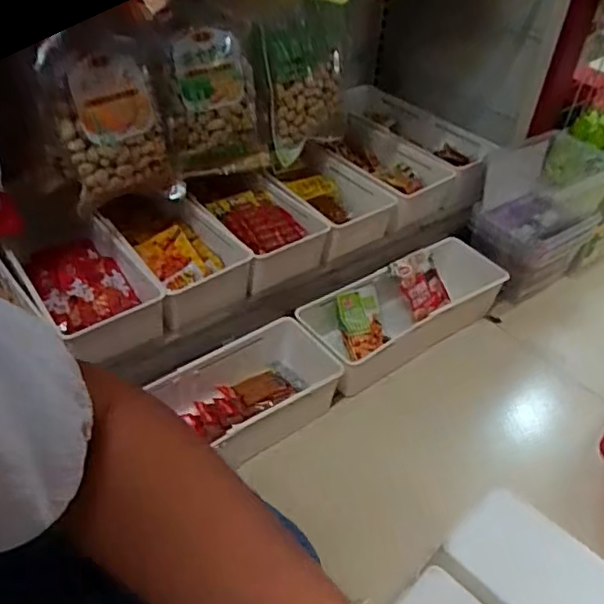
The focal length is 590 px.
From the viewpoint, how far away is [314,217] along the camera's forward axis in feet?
2.919

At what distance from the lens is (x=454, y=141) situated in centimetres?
122.8

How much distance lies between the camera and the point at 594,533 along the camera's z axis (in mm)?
864

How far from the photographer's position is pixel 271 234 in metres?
0.900

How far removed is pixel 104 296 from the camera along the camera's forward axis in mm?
789

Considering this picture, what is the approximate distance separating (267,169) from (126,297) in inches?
11.73

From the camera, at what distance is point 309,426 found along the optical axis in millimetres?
885

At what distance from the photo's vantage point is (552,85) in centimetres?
107.9

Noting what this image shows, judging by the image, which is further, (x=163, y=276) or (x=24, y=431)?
(x=163, y=276)

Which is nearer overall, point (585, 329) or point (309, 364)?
point (309, 364)

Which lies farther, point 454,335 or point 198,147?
point 454,335

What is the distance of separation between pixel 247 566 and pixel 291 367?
0.630 metres

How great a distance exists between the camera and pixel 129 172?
74.4cm

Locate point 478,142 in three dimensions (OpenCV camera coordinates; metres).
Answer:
(0.346, -0.312, 1.156)

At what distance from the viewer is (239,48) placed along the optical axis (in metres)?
0.775

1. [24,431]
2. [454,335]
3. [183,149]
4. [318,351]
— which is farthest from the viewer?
[454,335]

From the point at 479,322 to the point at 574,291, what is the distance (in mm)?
231

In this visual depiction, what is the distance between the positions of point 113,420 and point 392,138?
0.946m

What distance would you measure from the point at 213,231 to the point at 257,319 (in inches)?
5.70

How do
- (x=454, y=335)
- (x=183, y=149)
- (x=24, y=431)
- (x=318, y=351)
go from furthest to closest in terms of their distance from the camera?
1. (x=454, y=335)
2. (x=318, y=351)
3. (x=183, y=149)
4. (x=24, y=431)

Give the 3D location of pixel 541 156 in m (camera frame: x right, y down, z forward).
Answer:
(0.467, -0.284, 1.148)

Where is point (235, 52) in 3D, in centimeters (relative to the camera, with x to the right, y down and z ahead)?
(-8.7, -32.7, 77.4)

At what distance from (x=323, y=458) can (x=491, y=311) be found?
0.431m
